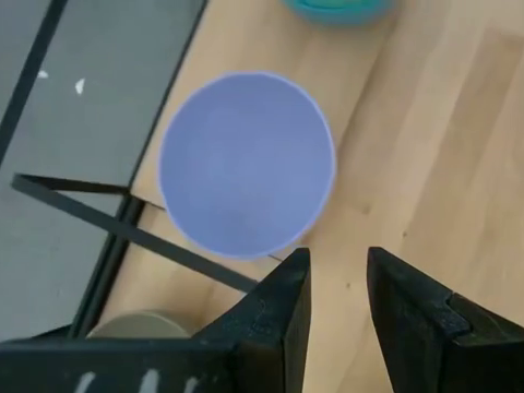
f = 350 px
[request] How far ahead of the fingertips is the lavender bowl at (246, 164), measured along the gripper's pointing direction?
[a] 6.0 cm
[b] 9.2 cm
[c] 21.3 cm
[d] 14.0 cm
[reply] c
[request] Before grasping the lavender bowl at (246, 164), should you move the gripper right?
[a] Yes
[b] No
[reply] b
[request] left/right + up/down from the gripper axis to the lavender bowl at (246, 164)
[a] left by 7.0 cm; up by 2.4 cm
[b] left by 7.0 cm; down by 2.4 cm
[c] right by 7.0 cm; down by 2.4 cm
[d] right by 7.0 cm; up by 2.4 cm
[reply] b
